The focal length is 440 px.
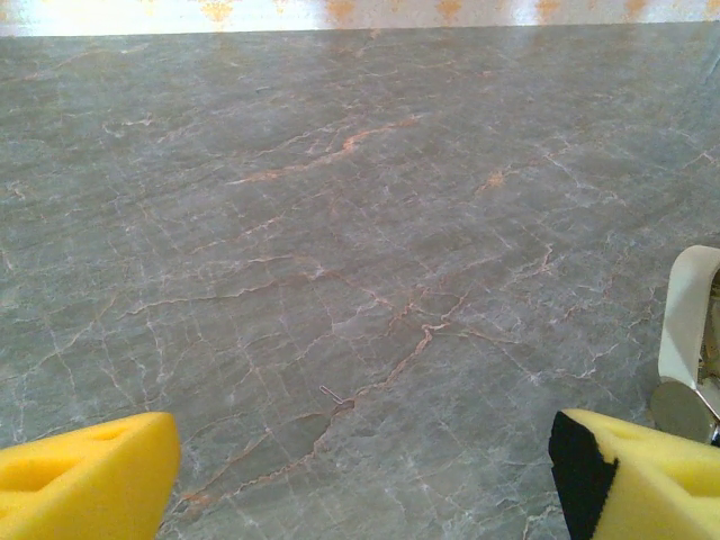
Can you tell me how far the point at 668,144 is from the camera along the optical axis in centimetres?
37.5

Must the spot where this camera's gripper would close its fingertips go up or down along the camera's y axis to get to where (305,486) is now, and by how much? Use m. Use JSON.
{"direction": "down", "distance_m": 0.046}

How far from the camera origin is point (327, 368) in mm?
201

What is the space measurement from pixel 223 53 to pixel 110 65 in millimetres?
110

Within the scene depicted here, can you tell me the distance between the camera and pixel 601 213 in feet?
0.976

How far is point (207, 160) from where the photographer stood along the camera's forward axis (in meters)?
0.317

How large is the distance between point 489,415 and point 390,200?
155 millimetres

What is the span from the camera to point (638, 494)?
6.4 centimetres

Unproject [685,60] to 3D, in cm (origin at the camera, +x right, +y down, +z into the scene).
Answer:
(40.1, -25.5, 53.2)

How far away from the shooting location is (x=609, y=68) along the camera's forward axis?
0.498 meters

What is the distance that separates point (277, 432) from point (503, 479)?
0.090 metres

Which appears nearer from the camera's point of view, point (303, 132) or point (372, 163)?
point (372, 163)

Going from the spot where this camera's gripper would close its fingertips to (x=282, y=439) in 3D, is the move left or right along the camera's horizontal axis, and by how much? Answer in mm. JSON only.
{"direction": "left", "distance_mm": 30}

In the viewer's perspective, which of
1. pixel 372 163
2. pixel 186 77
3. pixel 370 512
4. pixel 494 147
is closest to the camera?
pixel 370 512

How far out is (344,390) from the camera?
193mm

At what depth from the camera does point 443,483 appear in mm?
167

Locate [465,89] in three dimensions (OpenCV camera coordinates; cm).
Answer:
(10.8, -17.8, 43.1)

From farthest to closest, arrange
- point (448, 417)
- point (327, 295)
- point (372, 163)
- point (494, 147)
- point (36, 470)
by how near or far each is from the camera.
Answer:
point (494, 147) > point (372, 163) > point (327, 295) > point (448, 417) > point (36, 470)

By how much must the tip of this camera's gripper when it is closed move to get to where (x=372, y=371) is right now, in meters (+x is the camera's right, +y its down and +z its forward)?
(0.007, 0.011, 0.107)

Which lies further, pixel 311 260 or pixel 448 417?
pixel 311 260

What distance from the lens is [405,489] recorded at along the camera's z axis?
165mm

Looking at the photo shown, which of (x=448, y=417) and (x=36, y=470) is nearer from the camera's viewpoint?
(x=36, y=470)

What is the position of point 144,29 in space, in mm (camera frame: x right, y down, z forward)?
(-236, -271, 493)

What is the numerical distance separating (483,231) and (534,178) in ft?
0.269

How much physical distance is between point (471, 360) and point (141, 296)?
16.7cm

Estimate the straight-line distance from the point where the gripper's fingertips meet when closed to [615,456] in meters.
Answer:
0.047

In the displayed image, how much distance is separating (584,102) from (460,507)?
0.407 m
